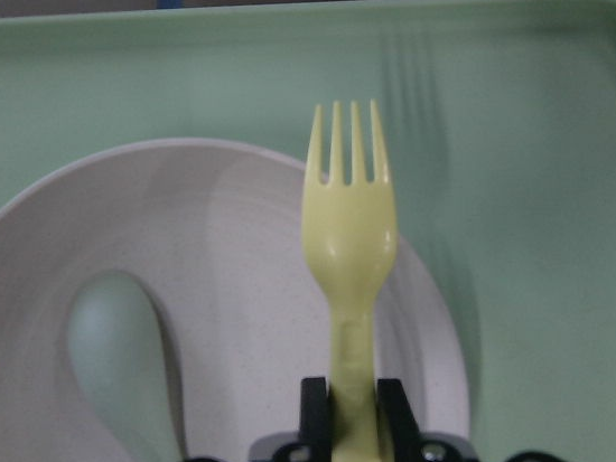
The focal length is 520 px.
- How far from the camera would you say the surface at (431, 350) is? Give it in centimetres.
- Approximately 20.2 cm
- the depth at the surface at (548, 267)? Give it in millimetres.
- Approximately 205 mm
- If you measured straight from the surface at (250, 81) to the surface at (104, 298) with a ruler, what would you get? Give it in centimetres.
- Approximately 10.3 cm
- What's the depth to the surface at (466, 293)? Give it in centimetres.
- Approximately 20.6 cm
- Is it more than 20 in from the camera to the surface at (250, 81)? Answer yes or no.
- No
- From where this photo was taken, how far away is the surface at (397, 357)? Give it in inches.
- Approximately 8.1 in
